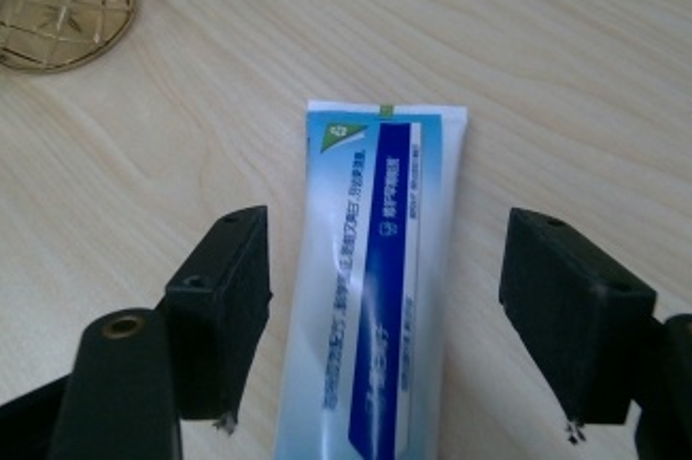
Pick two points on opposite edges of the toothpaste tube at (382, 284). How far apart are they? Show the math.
Actual size ~ 4.4 cm
Edge pixels: (297, 276), (445, 290)
Size in pixels = sqrt((445 - 297)**2 + (290 - 276)**2) = 149 px
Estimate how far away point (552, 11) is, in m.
0.20
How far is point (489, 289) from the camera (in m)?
0.15
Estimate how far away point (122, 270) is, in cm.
15.5
